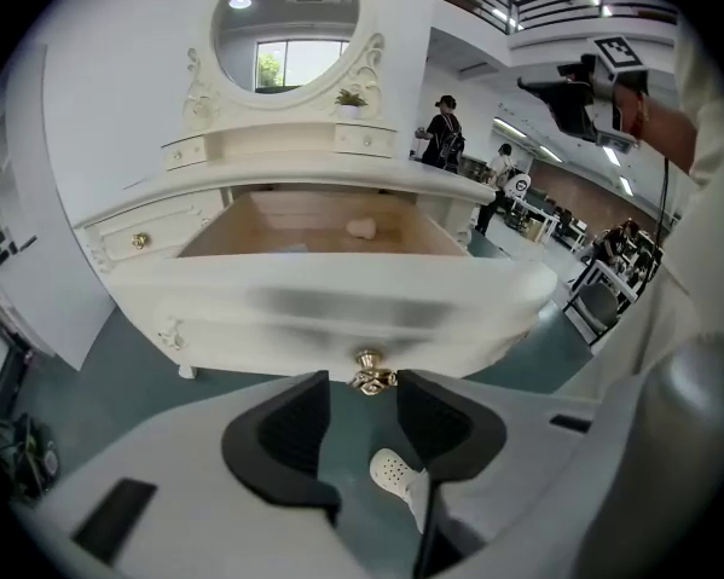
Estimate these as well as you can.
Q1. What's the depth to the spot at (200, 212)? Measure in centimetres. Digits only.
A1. 22.8

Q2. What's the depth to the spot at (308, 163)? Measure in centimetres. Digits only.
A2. 21.3

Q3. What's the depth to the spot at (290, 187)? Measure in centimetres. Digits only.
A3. 29.0

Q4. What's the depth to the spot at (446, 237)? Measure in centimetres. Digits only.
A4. 20.6

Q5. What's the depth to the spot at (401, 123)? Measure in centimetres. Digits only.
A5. 49.5

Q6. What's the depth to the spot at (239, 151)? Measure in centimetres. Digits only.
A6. 42.5

